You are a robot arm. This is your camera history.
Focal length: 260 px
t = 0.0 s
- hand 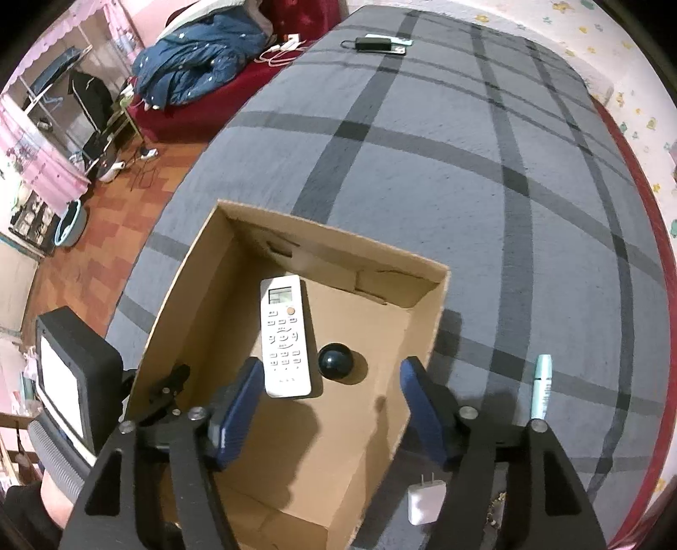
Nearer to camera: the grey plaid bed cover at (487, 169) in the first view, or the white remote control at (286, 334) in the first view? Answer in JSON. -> {"result": "white remote control"}
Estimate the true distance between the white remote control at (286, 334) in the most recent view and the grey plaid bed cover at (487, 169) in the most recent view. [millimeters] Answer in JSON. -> {"result_mm": 404}
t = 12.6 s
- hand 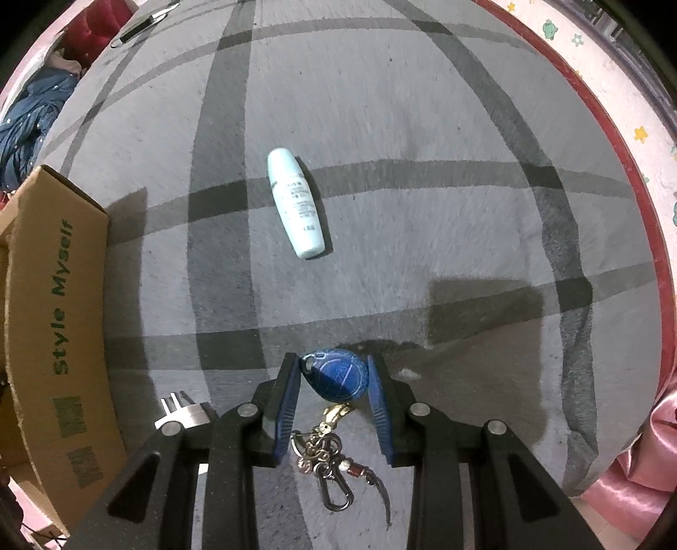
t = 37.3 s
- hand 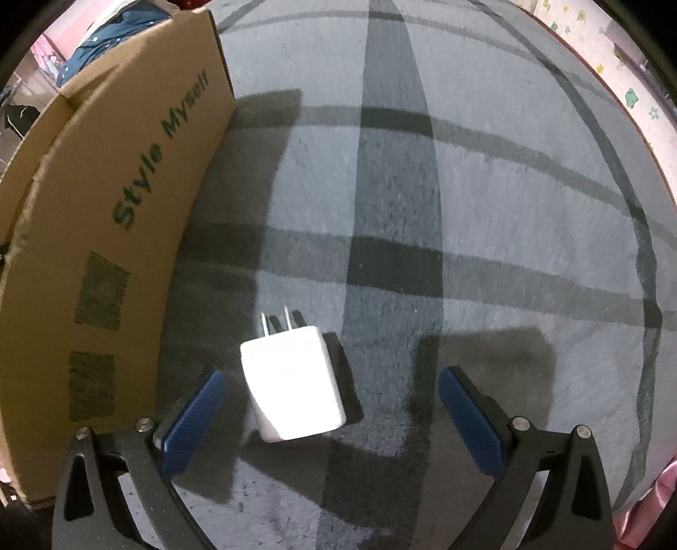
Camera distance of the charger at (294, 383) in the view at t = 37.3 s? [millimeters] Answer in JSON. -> {"result_mm": 115}
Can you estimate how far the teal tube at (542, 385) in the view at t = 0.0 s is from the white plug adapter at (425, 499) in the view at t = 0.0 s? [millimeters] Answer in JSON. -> {"result_mm": 195}
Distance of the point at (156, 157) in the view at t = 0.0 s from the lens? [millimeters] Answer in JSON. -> {"result_mm": 1290}
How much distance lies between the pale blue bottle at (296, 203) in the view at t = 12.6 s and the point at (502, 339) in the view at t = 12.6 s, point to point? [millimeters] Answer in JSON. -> {"result_mm": 178}
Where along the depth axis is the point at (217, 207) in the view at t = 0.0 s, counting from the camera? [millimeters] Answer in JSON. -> {"result_mm": 217}
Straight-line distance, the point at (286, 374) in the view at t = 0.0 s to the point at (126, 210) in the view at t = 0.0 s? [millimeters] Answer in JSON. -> {"result_mm": 1661}
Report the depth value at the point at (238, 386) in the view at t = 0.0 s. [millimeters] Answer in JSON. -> {"result_mm": 94}
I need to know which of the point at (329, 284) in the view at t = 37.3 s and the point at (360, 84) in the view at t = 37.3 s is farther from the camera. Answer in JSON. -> {"result": "point at (360, 84) in the view at t = 37.3 s"}
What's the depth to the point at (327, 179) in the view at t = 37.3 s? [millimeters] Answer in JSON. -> {"result_mm": 153}
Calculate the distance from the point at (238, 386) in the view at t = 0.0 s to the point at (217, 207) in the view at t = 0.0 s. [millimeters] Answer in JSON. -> {"result_mm": 185}
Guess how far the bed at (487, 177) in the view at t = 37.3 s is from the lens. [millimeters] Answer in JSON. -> {"result_mm": 147}
